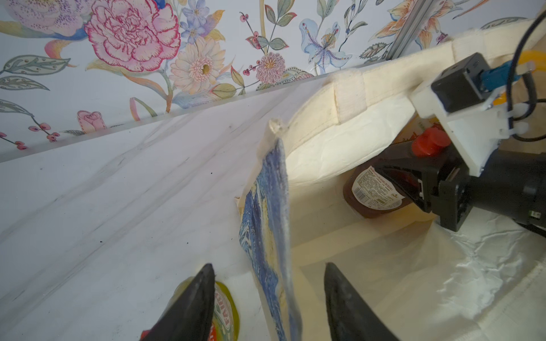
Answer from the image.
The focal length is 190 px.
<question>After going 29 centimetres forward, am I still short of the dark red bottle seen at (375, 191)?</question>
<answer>No.</answer>
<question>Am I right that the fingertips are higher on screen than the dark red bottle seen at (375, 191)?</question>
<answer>No.</answer>
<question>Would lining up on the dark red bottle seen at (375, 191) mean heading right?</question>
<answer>Yes.</answer>
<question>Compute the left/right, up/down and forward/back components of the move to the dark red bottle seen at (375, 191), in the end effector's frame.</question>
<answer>Right 15.9 centimetres, then down 7.5 centimetres, then forward 17.9 centimetres.</answer>
